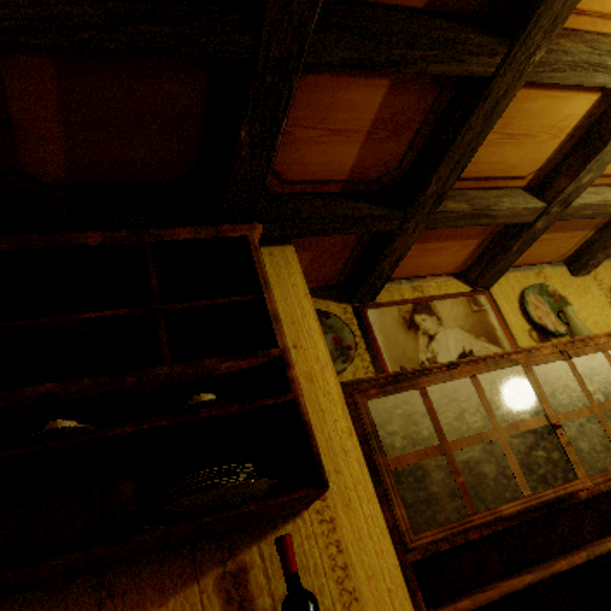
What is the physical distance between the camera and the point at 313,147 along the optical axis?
2048mm

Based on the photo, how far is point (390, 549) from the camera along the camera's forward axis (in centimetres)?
185

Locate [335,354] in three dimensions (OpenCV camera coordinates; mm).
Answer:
(165, 242, 2828)

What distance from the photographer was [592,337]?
8.88 feet

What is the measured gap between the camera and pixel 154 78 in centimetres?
162

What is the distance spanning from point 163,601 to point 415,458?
100 cm

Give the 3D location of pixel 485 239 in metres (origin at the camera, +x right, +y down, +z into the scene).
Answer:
(1.04, -0.39, 3.07)

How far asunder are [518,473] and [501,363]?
478 mm

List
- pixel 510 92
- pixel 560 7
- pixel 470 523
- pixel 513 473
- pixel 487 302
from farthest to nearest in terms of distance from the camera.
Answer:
1. pixel 487 302
2. pixel 513 473
3. pixel 470 523
4. pixel 510 92
5. pixel 560 7

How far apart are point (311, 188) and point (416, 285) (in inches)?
47.8

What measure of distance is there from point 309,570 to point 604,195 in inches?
95.1

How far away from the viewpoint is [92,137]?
1.75 meters

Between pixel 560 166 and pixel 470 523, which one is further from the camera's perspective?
pixel 560 166

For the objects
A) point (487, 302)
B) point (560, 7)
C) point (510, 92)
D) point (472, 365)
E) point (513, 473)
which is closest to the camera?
point (560, 7)

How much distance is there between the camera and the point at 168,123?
5.82ft

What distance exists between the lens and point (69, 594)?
1578 millimetres

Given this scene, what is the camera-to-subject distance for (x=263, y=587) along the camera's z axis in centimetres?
170

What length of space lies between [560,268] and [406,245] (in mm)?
1600

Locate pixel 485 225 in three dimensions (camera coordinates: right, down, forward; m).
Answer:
(0.91, -0.41, 2.70)

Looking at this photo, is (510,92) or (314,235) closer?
(510,92)

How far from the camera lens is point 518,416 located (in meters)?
2.32

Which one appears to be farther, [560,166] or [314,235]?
[560,166]

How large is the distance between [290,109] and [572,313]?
2109 mm
